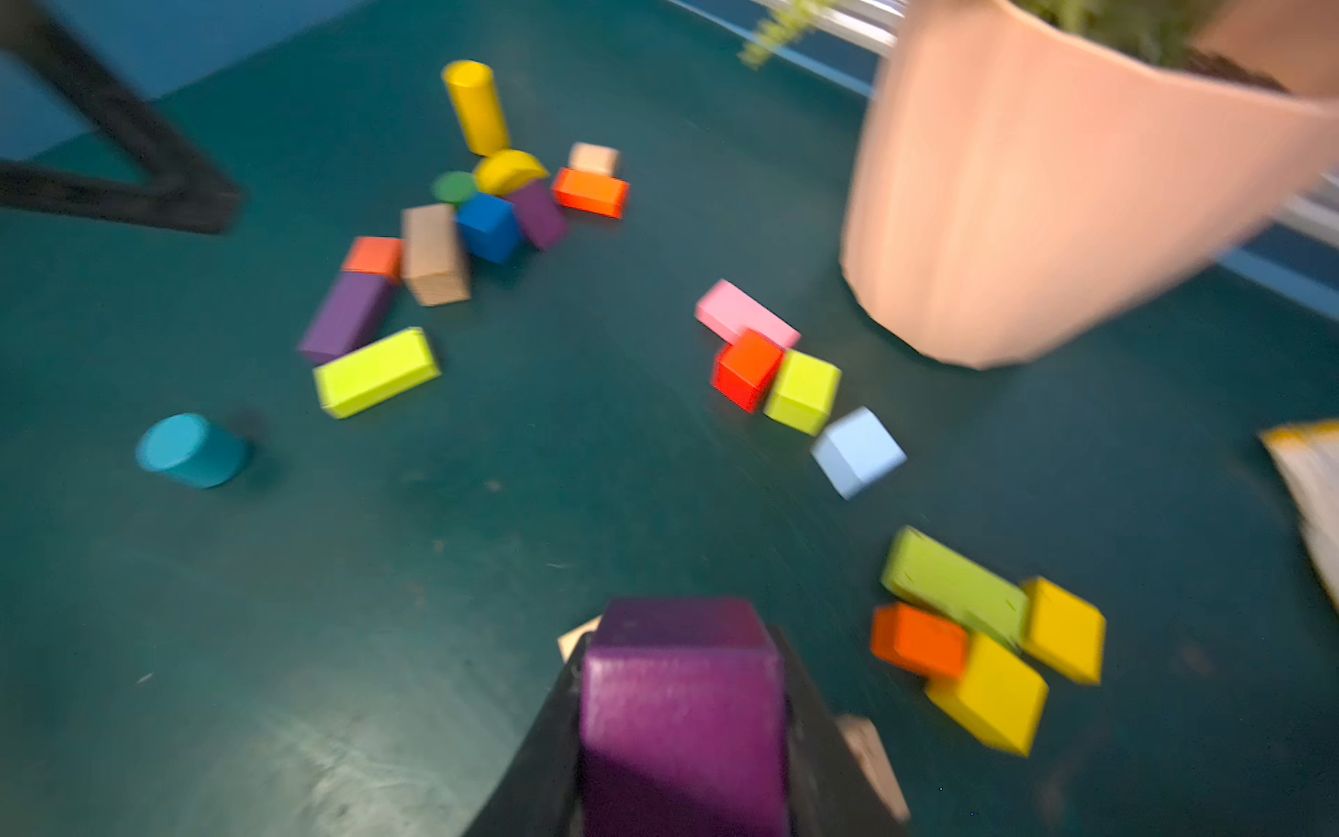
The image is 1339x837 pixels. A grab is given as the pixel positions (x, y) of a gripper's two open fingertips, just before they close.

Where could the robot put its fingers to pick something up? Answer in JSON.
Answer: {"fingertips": [[796, 492], [899, 429]]}

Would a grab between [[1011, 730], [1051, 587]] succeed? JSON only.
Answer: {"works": false, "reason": "finger_hits_object"}

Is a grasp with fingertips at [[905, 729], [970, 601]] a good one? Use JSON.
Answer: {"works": true}

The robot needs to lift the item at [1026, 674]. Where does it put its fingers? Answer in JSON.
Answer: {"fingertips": [[917, 717], [960, 614]]}

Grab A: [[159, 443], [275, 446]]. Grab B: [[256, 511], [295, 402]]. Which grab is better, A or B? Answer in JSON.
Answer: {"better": "A", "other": "misses"}

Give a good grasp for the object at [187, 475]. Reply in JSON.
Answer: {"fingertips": [[172, 503], [246, 418]]}

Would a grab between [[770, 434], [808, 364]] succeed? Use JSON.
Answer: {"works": true}

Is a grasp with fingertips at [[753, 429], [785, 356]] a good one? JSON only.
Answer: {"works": true}

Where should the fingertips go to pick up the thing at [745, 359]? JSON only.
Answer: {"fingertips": [[699, 380], [840, 393]]}

